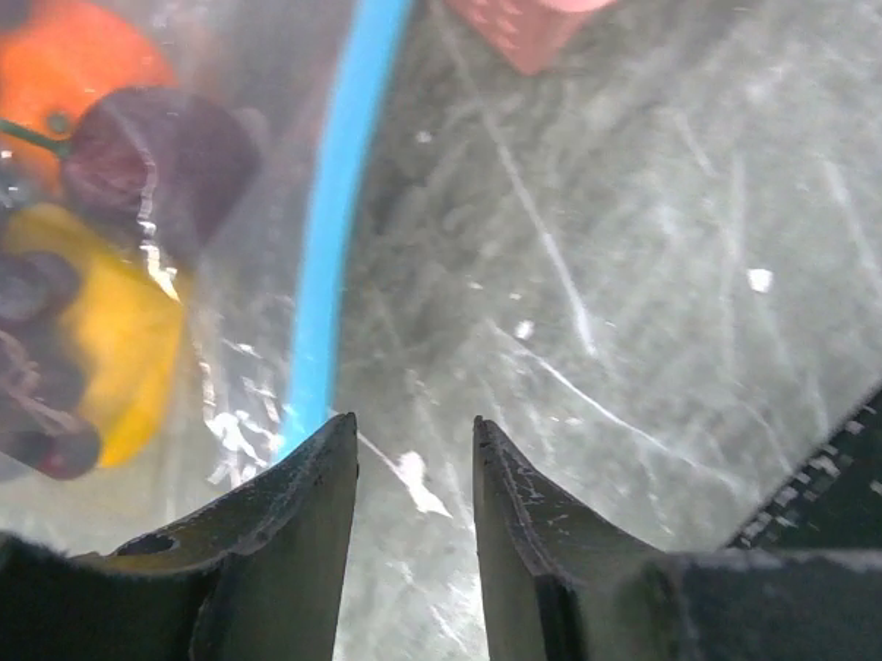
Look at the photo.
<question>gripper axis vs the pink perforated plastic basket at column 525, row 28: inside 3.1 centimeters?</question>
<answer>no</answer>
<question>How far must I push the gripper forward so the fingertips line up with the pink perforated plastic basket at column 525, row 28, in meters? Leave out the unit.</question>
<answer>0.149</answer>
